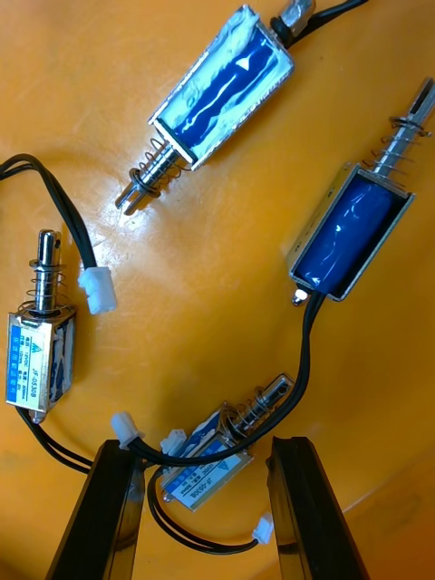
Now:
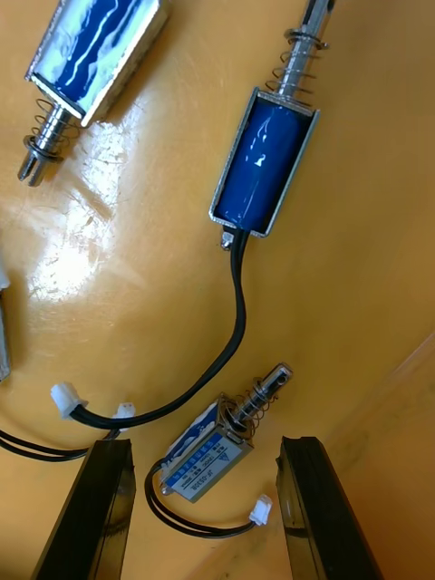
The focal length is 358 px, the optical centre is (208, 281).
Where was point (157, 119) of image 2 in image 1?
[256, 166]
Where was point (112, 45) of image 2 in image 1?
[236, 103]
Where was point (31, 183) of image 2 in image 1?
[126, 211]
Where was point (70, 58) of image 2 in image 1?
[192, 108]
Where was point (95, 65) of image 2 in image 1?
[216, 118]
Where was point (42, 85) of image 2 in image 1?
[161, 129]
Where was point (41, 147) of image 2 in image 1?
[144, 181]
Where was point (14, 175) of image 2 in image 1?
[109, 202]
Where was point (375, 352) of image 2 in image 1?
out of view
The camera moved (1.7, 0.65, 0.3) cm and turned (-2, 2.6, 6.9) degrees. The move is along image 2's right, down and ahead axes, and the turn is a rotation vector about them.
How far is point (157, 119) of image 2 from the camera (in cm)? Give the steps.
In image 1: (256, 166)
Lens distortion: small
With the camera's turn undone = (256, 166) rotated by (2, -2.6, -6.9) degrees = (225, 149)
Shift in x = 225 − 157 = 68 px
Pixels from centre = 225 − 208 = 17 px
Depth = (focal length × move right − pixels from centre × move ahead) / shift = (358 × 1.7 − 17 × 0.3) / 68 = (608.6 − 5.1) / 68 = 603.5 / 68 = 8.9 cm
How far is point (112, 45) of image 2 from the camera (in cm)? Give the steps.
In image 1: (236, 103)
Lens distortion: small
With the camera's turn undone = (236, 103) rotated by (2, -2.6, -6.9) degrees = (197, 86)
Shift in x = 197 − 112 = 85 px
Pixels from centre = 197 − 208 = -11 px
Depth = (focal length × move right − pixels from centre × move ahead) / shift = (358 × 1.7 − (-11) × 0.3) / 85 = (608.6 − (-3.3)) / 85 = 611.9 / 85 = 7.2 cm
